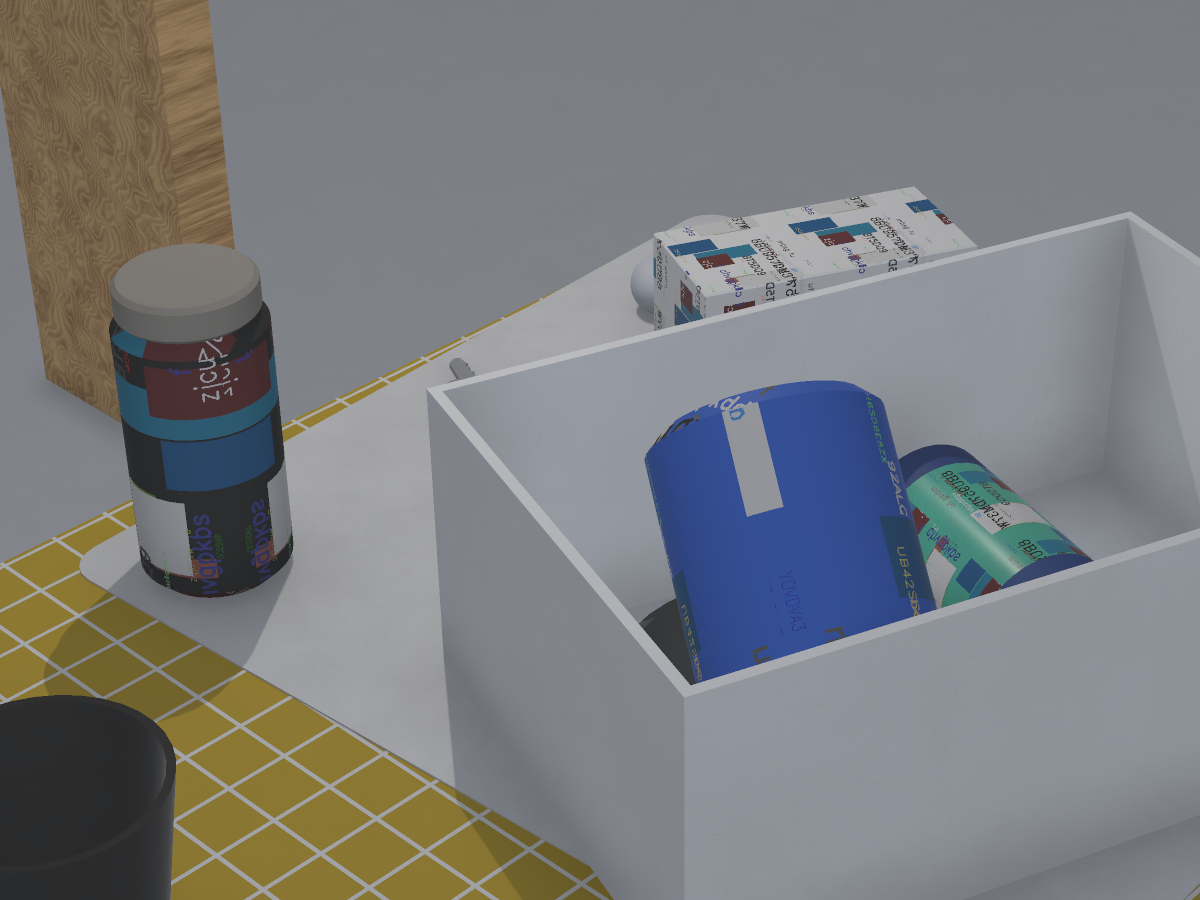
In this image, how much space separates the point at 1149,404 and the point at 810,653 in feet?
1.02

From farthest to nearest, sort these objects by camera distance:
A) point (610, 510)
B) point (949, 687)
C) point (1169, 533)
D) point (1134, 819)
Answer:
point (1169, 533) > point (610, 510) > point (1134, 819) > point (949, 687)

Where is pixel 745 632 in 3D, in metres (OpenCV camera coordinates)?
(0.047, 0.059, 0.823)

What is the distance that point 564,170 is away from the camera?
3.27 m

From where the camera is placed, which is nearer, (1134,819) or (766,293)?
(1134,819)

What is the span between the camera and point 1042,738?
32.27 inches

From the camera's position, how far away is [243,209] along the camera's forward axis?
10.479ft

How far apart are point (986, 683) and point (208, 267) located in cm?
34.3

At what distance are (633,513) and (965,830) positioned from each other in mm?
198

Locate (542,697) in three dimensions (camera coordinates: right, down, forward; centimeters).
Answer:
(-2.0, 8.4, 86.1)

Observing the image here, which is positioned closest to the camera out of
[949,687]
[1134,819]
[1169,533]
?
[949,687]

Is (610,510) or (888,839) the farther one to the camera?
(610,510)

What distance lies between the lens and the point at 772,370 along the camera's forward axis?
95.5 cm

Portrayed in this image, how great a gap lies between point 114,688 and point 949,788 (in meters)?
0.33

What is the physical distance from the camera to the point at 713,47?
3.60 meters

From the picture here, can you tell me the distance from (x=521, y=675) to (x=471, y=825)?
0.181 feet

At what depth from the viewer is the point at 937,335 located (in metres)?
0.98

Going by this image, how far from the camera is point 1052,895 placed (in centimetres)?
84.2

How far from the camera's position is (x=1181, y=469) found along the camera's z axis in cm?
100.6

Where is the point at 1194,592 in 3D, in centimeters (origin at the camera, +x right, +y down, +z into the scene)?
(19.2, 4.6, 81.8)

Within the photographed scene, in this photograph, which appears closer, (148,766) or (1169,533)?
(148,766)

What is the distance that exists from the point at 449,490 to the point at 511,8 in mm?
2921

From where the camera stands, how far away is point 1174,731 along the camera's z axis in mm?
847
